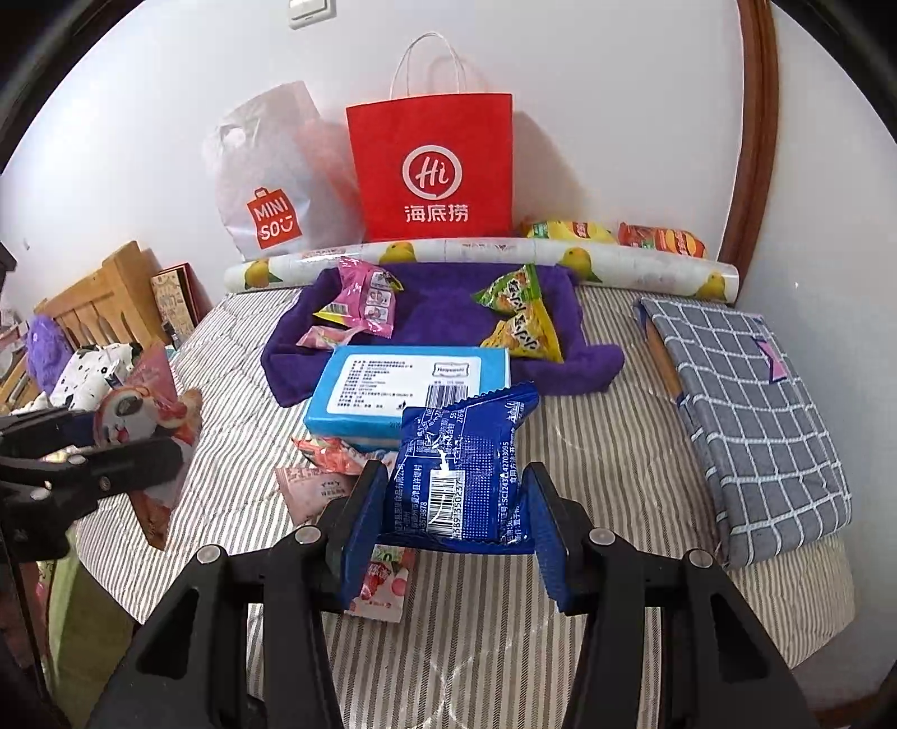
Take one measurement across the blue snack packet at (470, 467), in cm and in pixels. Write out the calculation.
Physical span ~ 4.1 cm
Endpoints: (395, 464), (516, 470)
Apparent span = sqrt((516 - 395)**2 + (470 - 464)**2) = 121 px
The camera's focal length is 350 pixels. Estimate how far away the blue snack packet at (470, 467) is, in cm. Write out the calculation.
Depth = focal length * physical span / apparent span = 350 * 4.1 / 121 = 11.9 cm
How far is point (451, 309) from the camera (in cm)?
43.0
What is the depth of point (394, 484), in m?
0.112
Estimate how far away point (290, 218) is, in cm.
45.0
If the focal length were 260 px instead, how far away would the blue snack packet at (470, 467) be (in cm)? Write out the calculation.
Depth = focal length * physical span / apparent span = 260 * 4.1 / 121 = 8.8 cm
